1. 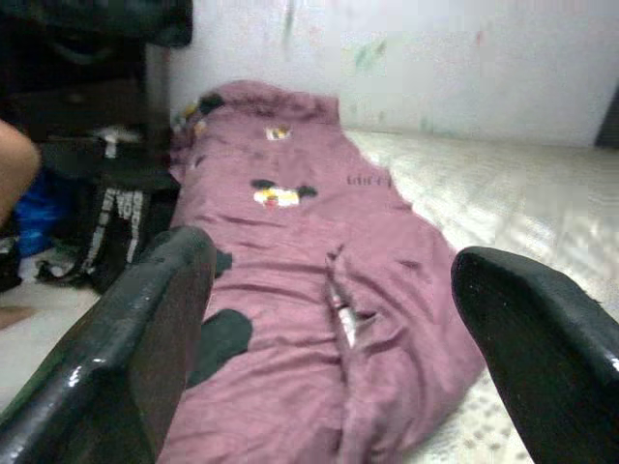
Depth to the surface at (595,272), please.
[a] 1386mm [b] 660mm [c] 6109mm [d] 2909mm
[b]

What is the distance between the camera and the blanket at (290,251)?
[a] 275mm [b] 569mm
[b]

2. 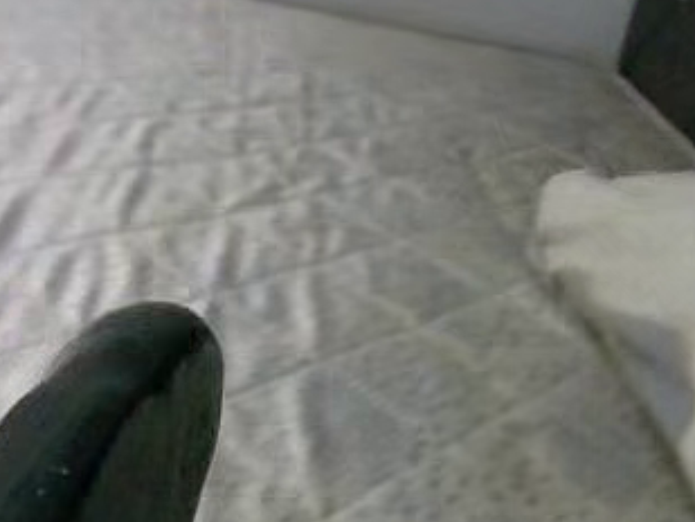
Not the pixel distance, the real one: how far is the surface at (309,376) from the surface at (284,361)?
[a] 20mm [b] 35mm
[a]

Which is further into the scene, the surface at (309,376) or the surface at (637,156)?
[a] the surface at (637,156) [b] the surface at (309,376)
[a]

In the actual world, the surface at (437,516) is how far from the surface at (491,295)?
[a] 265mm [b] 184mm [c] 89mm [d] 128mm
[a]

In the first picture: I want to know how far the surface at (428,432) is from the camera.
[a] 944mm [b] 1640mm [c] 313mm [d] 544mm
[c]

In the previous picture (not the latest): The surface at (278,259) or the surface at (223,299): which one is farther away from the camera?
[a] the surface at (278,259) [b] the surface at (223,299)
[a]

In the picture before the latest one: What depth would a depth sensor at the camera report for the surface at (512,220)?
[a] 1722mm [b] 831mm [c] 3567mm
[b]

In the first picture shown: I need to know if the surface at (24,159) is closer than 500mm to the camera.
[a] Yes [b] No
[b]

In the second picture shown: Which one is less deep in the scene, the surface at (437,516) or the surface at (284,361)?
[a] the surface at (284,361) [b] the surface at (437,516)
[b]

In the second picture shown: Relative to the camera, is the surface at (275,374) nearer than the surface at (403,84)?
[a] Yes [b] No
[a]

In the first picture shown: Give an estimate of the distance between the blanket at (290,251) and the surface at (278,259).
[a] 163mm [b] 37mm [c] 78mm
[b]

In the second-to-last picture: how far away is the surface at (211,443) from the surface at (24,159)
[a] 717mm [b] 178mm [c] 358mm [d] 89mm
[a]

